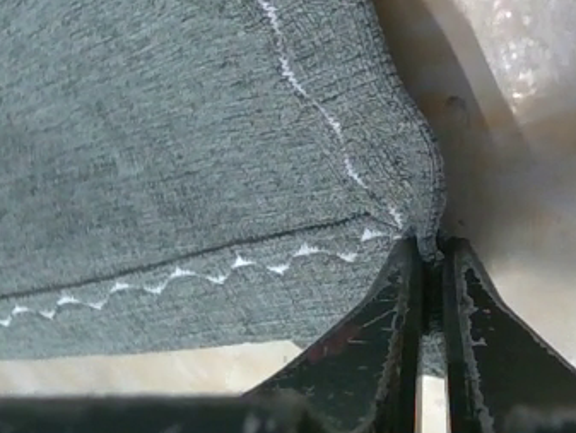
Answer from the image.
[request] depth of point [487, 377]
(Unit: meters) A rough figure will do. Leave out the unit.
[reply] 0.08
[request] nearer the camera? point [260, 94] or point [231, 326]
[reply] point [260, 94]
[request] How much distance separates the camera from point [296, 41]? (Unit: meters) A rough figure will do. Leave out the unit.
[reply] 0.14
